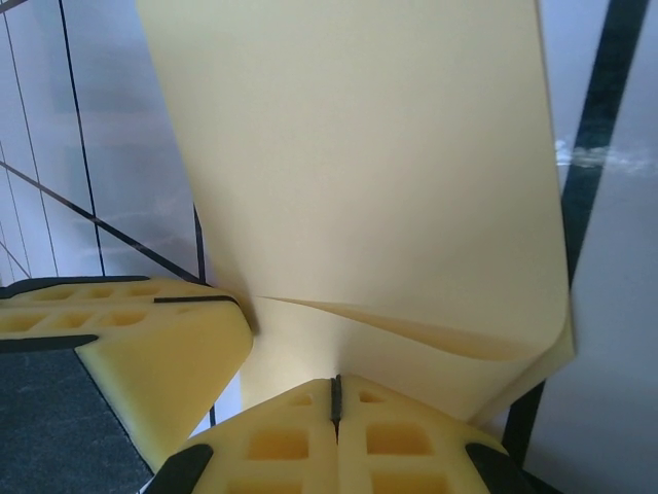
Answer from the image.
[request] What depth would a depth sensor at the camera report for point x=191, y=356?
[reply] Around 99 millimetres.
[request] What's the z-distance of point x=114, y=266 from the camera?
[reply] Around 192 millimetres.
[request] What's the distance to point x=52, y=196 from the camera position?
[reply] Around 243 millimetres.
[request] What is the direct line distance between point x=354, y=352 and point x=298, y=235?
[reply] Around 29 millimetres.
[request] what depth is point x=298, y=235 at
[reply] Around 95 millimetres.
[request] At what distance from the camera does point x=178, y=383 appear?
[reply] Around 96 millimetres.
